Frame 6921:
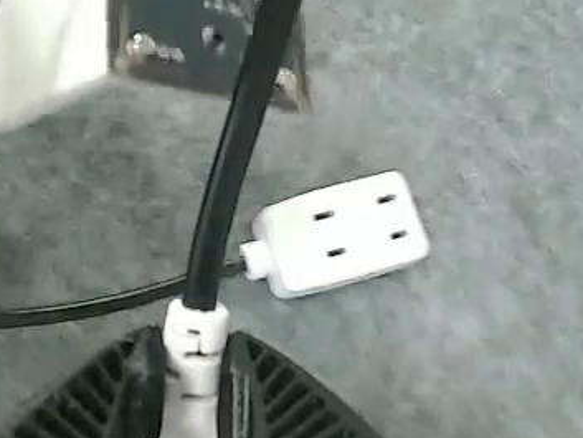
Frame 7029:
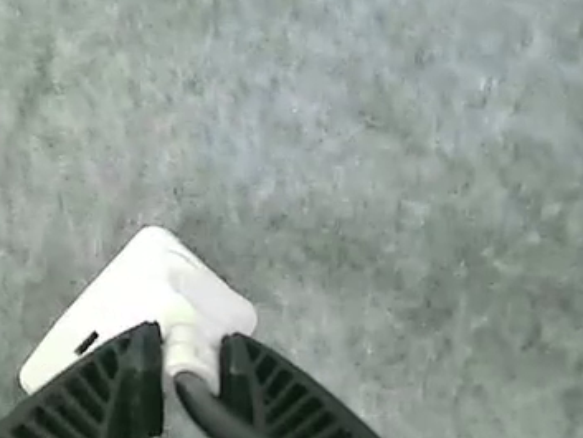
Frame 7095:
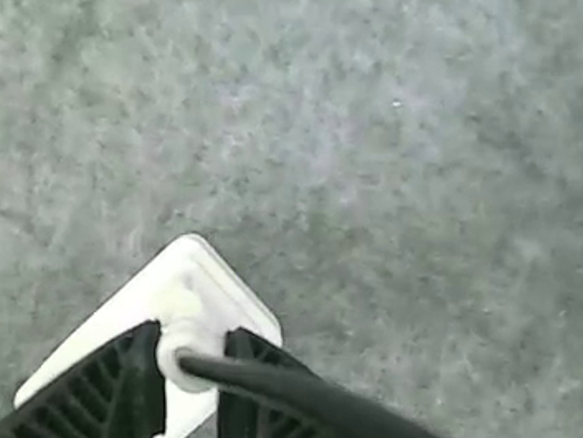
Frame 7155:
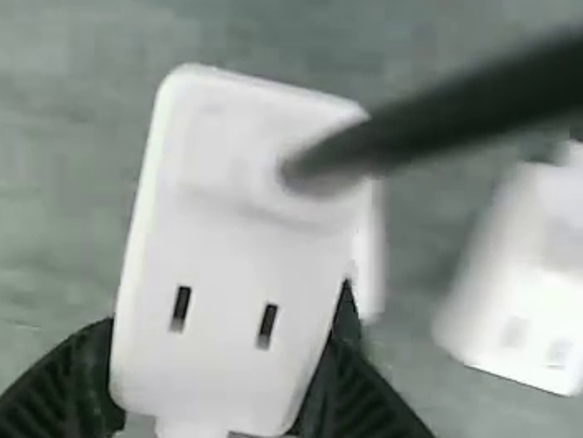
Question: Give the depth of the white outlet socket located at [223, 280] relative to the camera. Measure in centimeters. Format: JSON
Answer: {"result_cm": 10.8}

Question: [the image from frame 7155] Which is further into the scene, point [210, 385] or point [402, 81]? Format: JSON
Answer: {"result": "point [402, 81]"}

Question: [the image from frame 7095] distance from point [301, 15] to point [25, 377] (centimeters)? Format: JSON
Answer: {"result_cm": 9.3}

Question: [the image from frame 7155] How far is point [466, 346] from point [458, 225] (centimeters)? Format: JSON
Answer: {"result_cm": 3.1}

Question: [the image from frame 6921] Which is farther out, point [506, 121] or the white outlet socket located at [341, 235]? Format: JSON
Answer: {"result": "point [506, 121]"}

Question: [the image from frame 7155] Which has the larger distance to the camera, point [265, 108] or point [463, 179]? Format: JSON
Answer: {"result": "point [463, 179]"}

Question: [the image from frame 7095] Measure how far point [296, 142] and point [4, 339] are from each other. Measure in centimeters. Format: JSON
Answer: {"result_cm": 7.2}

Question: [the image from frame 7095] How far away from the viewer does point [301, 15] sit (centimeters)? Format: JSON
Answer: {"result_cm": 14.8}

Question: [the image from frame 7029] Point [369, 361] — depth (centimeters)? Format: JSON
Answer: {"result_cm": 18.7}

